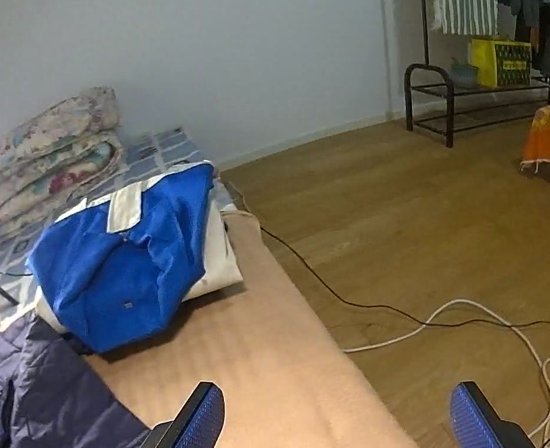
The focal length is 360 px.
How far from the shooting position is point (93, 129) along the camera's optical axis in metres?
1.022

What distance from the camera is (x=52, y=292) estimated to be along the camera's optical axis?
0.406 metres

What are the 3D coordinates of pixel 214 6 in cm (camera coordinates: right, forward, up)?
(-30.3, 140.7, 97.2)

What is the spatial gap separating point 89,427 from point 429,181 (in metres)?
1.265

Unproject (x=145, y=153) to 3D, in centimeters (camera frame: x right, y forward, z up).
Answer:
(-49.2, 130.2, 27.6)

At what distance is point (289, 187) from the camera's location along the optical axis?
141.1cm

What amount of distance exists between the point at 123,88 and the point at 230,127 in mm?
543

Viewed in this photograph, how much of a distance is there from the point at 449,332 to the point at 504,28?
2.063 m

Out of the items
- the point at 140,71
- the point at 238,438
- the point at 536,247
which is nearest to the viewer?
the point at 238,438

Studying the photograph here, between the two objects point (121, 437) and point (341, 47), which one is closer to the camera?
point (121, 437)

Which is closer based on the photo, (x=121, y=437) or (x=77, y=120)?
(x=121, y=437)

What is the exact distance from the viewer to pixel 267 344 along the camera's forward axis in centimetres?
39.5

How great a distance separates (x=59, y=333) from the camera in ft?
1.309

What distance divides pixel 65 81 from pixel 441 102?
1977 millimetres

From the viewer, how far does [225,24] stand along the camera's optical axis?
4.813ft

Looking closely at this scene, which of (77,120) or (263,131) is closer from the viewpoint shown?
(77,120)

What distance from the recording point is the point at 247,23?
1.498 metres

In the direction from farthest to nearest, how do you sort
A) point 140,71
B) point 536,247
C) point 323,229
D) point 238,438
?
point 140,71 → point 323,229 → point 536,247 → point 238,438

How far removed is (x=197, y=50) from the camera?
147.7 cm

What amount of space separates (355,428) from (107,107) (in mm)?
1154

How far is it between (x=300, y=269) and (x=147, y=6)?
4.213 ft

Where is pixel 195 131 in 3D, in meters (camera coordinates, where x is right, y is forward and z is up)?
(-0.375, 1.631, 0.432)

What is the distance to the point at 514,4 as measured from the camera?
1362 mm
